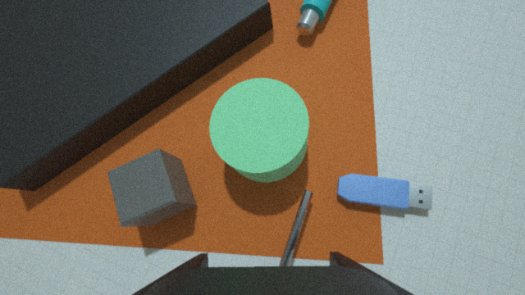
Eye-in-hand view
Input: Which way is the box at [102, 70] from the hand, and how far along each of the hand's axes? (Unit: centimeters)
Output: left 10.4, then up 10.7, then forward 2.4
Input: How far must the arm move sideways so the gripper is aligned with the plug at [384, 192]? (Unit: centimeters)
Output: right 6.1
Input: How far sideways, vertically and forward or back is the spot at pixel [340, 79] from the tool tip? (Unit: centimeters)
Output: right 4.6, then up 10.3, then forward 2.9
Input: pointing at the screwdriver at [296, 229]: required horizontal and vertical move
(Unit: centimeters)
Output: right 1.4, then up 1.6
